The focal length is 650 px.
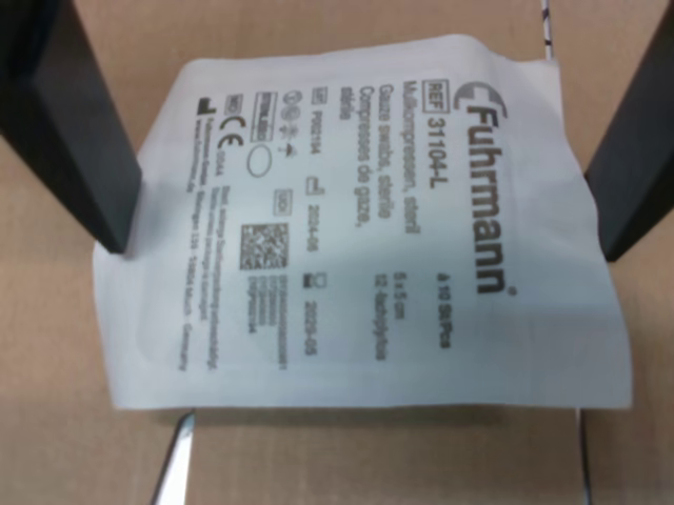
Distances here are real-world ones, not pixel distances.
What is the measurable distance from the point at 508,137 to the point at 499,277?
28 mm

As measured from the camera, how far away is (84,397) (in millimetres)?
132

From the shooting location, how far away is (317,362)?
0.107 m

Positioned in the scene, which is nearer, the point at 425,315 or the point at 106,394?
the point at 425,315

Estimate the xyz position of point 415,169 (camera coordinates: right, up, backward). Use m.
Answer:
(0.013, 0.014, -0.115)

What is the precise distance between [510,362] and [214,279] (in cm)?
5.1

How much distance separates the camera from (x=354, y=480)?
0.398ft

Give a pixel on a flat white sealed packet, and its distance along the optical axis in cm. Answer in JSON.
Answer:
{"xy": [358, 222], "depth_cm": 11.1}

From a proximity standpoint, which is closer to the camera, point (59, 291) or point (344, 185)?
point (344, 185)

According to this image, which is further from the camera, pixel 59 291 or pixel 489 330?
pixel 59 291

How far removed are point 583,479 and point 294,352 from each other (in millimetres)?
59

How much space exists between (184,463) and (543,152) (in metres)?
0.090

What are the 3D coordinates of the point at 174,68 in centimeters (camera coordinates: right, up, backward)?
(-4.1, 4.5, -16.2)

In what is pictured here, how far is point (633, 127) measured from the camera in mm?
101

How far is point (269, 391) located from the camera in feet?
0.349

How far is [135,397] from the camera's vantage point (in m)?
0.109

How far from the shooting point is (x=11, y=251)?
0.479 ft

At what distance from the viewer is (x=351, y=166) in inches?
4.56
